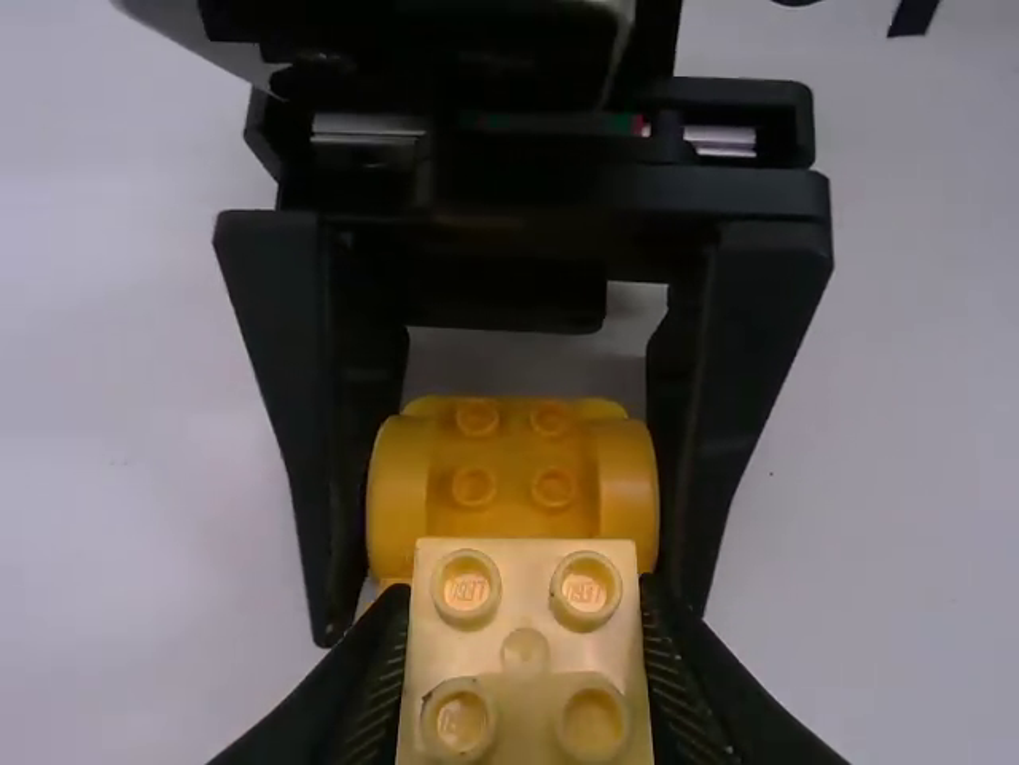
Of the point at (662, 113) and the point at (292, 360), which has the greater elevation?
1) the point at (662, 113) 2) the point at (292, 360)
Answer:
1) the point at (662, 113)
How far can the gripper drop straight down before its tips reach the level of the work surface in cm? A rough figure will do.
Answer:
4 cm
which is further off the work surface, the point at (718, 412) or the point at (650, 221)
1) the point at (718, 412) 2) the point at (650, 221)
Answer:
2) the point at (650, 221)
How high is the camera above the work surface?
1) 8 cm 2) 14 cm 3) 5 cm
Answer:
2) 14 cm
